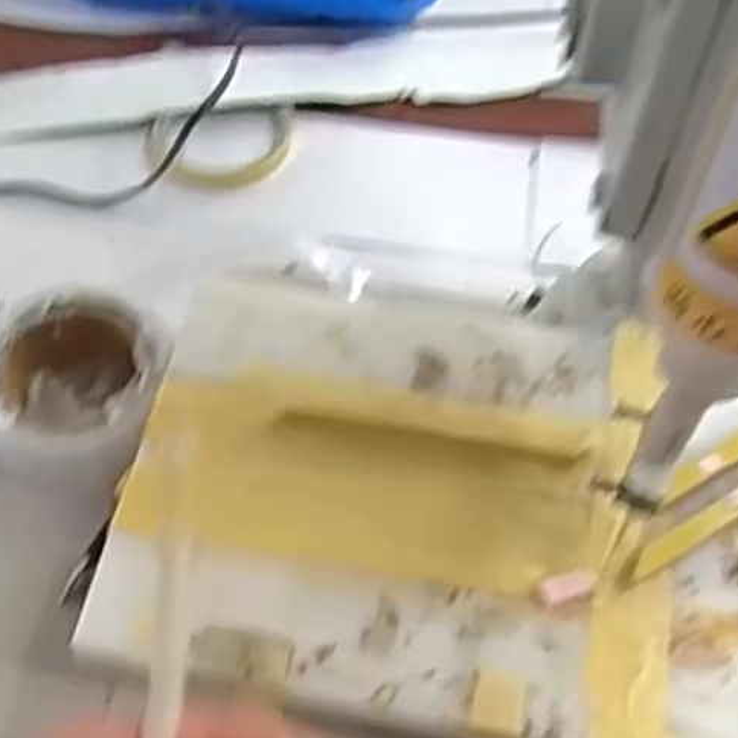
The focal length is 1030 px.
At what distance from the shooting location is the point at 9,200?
620 mm

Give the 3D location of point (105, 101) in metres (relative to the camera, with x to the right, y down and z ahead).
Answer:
(-0.171, -0.173, 0.665)

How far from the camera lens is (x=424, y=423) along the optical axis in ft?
1.54

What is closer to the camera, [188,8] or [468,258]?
[468,258]

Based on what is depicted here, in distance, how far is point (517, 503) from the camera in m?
0.44

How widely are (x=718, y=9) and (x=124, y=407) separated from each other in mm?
322

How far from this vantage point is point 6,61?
677 millimetres

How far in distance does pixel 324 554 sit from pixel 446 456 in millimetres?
72

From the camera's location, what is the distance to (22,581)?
1.573 ft

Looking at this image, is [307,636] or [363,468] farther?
[363,468]

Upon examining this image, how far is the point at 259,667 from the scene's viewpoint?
40.1cm

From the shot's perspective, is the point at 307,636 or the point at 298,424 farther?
the point at 298,424

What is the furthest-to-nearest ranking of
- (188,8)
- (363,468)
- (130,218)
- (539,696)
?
1. (188,8)
2. (130,218)
3. (363,468)
4. (539,696)

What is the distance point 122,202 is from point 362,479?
0.27 metres

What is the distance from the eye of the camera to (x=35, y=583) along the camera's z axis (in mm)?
480

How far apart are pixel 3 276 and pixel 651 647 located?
1.337 feet

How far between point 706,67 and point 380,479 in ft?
0.77

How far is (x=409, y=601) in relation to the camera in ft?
1.38

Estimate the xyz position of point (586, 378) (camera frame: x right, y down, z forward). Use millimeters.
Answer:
(99, 5, 482)

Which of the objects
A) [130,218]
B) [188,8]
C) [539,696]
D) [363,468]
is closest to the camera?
[539,696]

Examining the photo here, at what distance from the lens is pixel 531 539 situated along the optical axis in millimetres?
434

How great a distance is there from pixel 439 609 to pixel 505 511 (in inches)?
2.06

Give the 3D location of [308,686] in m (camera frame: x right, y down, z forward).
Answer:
(-0.024, 0.125, 0.397)
